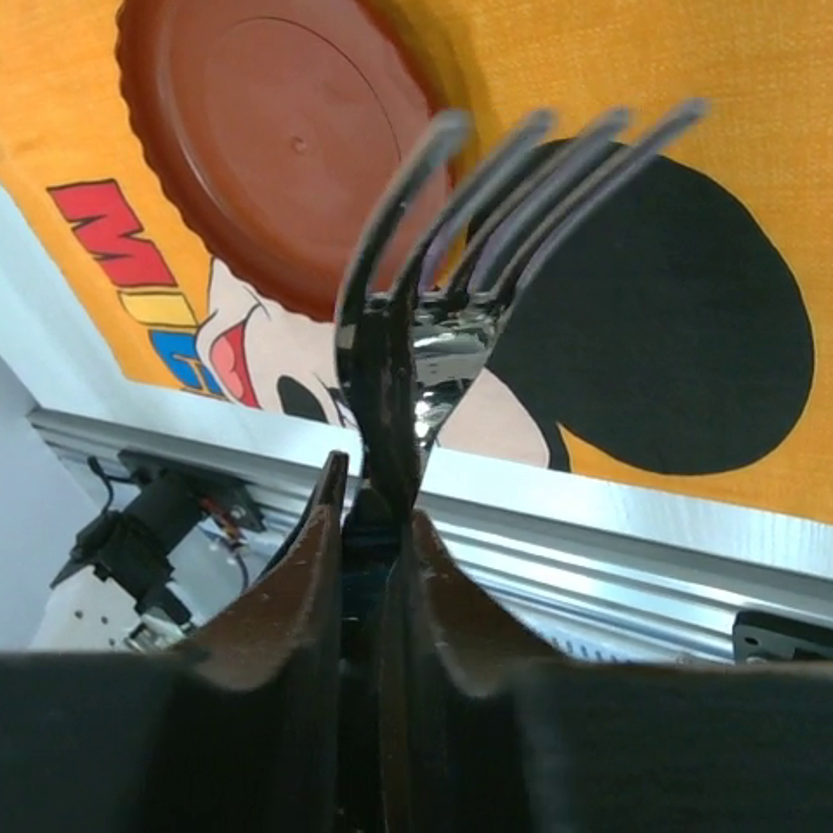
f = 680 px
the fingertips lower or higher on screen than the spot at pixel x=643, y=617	higher
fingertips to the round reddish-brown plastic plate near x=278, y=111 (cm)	21.9
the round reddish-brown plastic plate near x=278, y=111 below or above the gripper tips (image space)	above
